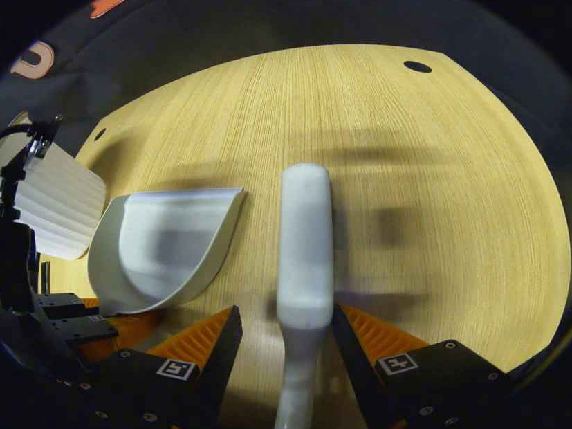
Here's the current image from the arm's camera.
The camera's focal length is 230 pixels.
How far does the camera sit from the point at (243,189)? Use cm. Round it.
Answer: Somewhere near 21 cm.
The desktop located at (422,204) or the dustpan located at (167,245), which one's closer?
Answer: the desktop
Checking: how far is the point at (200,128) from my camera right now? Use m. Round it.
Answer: Somewhere near 0.27 m.
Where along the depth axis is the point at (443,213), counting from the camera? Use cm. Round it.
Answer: 16 cm or so.
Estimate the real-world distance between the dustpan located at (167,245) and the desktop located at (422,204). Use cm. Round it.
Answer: Looks like 25 cm.
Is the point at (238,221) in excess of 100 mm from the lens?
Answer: yes
